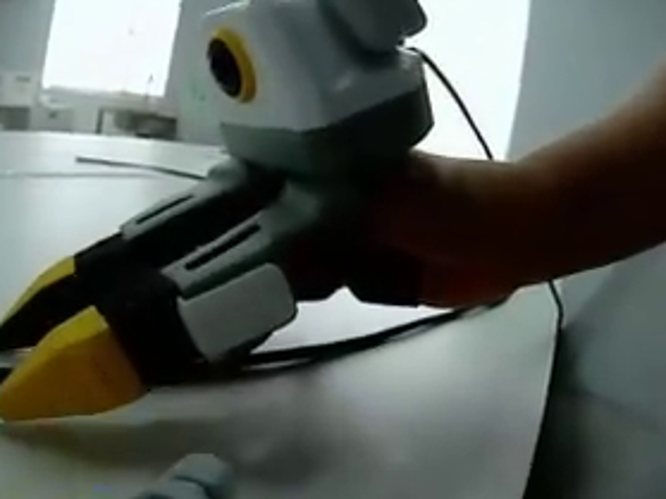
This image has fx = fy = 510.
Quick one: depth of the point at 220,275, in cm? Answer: It's 15.0 cm away.
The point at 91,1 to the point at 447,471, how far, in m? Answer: Roughly 4.896 m.
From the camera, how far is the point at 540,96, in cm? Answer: About 245.5 cm from the camera.
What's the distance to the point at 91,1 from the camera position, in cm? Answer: It's about 387.3 cm away.
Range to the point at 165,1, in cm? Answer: Estimated at 347.8 cm.
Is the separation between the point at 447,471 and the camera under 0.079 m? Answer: no
